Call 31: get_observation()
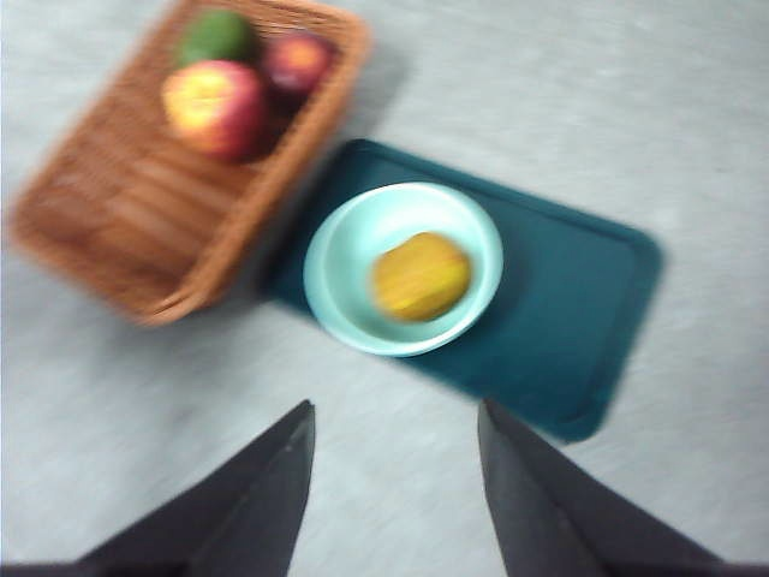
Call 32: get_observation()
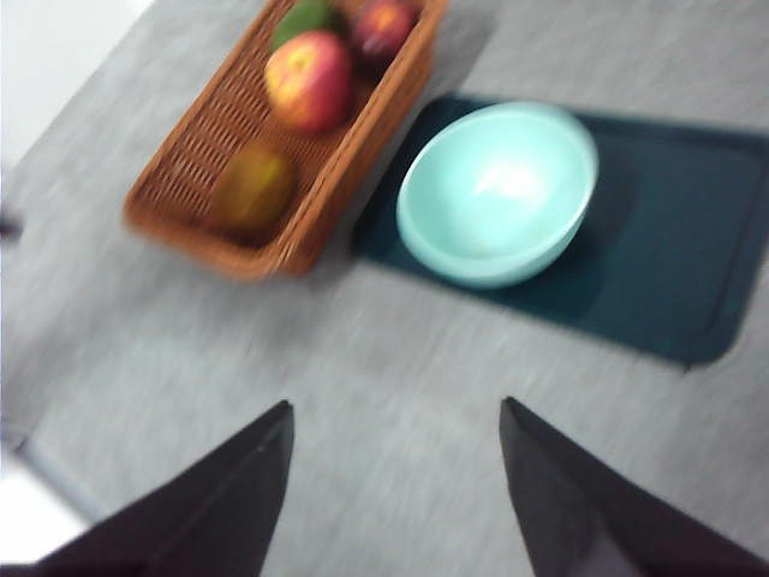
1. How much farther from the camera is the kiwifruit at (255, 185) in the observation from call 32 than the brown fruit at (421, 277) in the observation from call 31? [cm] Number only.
7.9
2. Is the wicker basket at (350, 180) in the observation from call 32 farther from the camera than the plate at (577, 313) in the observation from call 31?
yes
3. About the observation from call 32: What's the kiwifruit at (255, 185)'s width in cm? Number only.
5.8
